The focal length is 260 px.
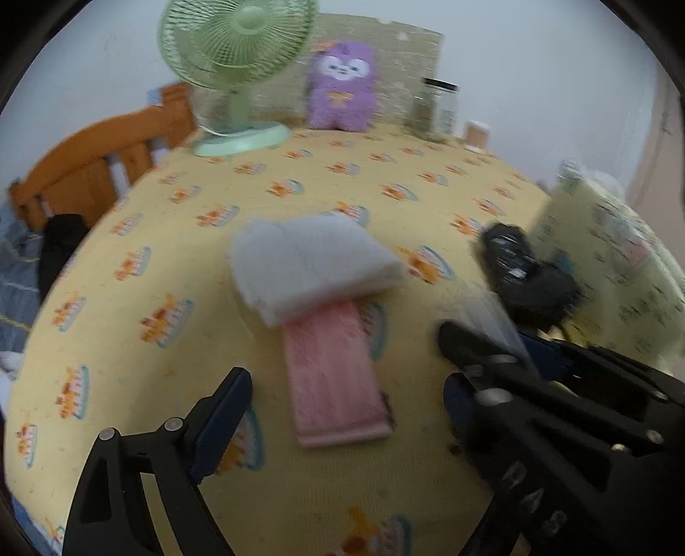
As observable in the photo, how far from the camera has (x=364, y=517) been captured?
8.0cm

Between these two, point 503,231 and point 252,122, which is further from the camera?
point 252,122

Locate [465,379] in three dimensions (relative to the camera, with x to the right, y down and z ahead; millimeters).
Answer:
(40, 27, 79)

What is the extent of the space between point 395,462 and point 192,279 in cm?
16.4

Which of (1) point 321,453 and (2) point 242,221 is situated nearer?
(1) point 321,453

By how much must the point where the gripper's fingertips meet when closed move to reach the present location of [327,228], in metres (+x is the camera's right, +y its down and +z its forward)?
(-0.011, -0.078, 0.027)

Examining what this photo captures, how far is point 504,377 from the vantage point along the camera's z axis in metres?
0.07

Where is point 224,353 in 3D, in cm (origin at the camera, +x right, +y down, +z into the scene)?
(-6.3, 2.8, 12.7)

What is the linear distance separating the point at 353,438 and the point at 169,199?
11.53 inches

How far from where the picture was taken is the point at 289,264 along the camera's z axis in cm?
13.2

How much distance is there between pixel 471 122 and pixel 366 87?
23.9cm

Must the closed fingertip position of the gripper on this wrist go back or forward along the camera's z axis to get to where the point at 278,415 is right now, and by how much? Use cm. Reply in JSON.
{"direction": "back", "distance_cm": 2.1}

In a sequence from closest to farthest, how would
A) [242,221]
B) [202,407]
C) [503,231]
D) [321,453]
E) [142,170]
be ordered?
1. [202,407]
2. [321,453]
3. [503,231]
4. [242,221]
5. [142,170]

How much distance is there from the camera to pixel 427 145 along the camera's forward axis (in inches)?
16.87

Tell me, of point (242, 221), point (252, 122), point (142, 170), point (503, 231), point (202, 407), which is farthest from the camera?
point (142, 170)

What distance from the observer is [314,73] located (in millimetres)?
373

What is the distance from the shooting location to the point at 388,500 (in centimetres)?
8.6

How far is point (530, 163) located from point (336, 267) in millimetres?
843

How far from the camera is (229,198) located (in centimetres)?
23.2

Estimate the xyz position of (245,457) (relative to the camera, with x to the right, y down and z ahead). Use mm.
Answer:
(-43, 69, 94)

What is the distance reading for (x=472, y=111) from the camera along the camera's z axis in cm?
49.0

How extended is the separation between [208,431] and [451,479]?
0.337 ft

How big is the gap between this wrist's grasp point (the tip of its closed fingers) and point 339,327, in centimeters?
2.1

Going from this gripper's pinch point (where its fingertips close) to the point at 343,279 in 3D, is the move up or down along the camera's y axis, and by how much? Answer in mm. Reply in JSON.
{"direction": "up", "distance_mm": 44}

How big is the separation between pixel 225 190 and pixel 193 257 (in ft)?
0.37

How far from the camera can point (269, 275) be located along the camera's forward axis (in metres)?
0.13
